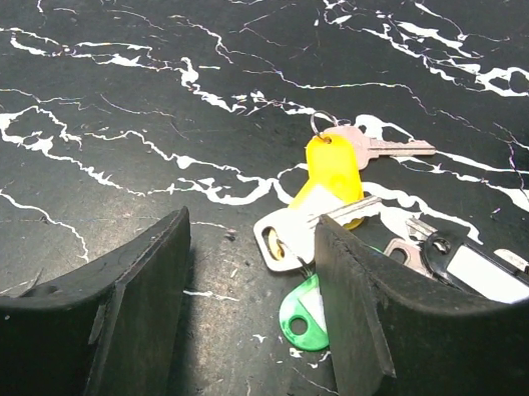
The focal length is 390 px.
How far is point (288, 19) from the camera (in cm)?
23.9
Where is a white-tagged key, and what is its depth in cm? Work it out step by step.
Pixel: (294, 227)
Endpoints: (261, 250), (380, 202)
Apparent size = sqrt((380 - 261)**2 + (250 - 202)**2) = 128 px
Real size ~ 5.4 cm
Distance = focal length * real size / apparent size = 390 * 5.4 / 128 = 16.5 cm
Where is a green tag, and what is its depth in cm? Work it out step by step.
Pixel: (303, 303)
Endpoints: (296, 287), (307, 350)
Apparent size = sqrt((307 - 296)**2 + (350 - 287)**2) = 64 px
Real size ~ 2.2 cm
Distance = focal length * real size / apparent size = 390 * 2.2 / 64 = 13.4 cm
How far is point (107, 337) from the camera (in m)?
0.071
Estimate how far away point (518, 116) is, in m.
0.198
